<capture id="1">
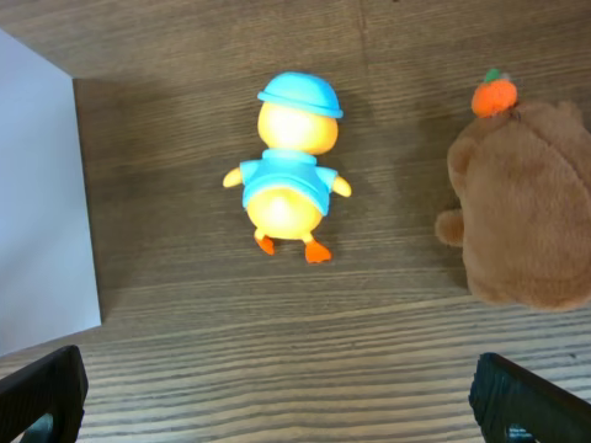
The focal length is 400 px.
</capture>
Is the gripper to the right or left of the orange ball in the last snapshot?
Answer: Left.
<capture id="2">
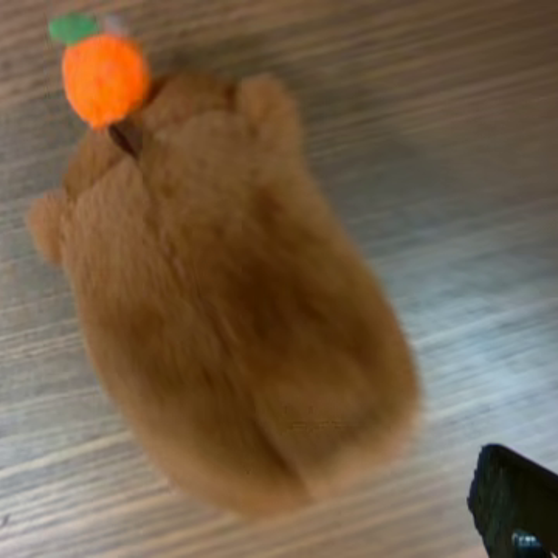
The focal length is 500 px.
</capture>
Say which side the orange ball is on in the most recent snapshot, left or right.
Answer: Left.
